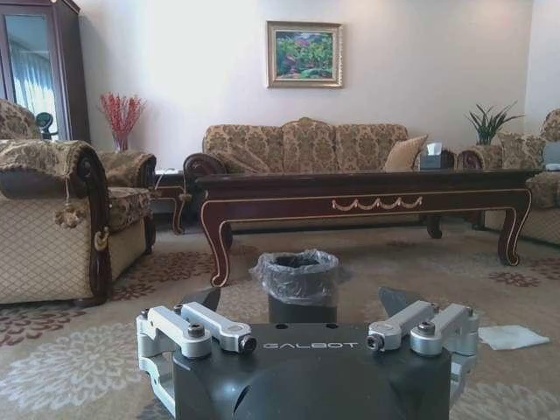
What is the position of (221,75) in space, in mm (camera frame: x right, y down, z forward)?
(-615, -1433, 3530)

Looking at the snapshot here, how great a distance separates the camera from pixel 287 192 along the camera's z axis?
5.236ft

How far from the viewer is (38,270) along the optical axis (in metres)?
1.337

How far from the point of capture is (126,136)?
3.347 metres

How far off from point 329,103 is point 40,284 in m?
3.145

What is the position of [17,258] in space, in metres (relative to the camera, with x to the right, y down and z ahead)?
(-1.020, 0.169, 1.320)

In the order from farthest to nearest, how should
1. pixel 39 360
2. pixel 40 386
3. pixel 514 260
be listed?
pixel 514 260 > pixel 39 360 > pixel 40 386

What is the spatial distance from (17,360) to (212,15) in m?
3.434

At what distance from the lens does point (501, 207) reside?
5.748ft

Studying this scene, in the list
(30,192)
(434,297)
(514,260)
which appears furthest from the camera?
(514,260)

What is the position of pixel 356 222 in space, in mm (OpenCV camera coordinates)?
(616, 63, 2837)

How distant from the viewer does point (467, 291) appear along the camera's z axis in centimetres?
148.6

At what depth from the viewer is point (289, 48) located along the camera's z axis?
3.569 meters

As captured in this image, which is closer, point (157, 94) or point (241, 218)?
point (241, 218)

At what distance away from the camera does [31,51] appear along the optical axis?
9.692 ft

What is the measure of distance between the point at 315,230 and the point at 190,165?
115.3 cm

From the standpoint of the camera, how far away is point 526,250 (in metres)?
2.114

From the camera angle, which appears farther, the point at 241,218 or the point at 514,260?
the point at 514,260

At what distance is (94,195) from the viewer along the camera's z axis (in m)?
1.395

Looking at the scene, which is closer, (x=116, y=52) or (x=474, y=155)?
(x=474, y=155)

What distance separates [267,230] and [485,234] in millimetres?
1692

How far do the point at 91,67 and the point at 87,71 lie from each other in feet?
0.160

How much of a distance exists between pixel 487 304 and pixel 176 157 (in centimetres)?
308.6
